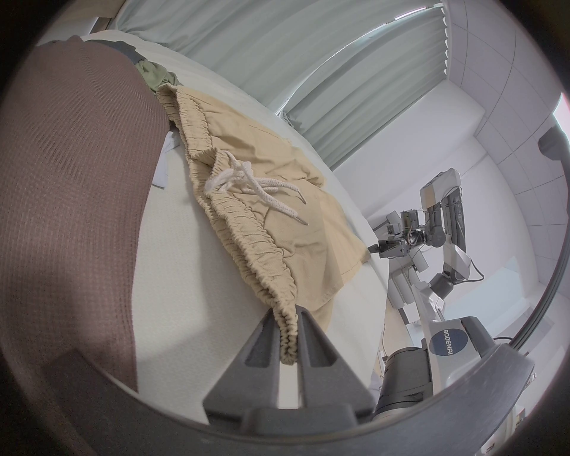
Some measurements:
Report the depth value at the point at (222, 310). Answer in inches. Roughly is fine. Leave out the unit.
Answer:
3
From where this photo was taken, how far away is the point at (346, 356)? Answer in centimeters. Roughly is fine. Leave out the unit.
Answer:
13
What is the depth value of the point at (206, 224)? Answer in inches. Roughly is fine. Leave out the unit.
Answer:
5
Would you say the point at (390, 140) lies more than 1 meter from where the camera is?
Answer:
yes
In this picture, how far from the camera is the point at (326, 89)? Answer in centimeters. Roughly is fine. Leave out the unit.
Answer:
106
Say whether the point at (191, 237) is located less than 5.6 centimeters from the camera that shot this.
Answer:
no
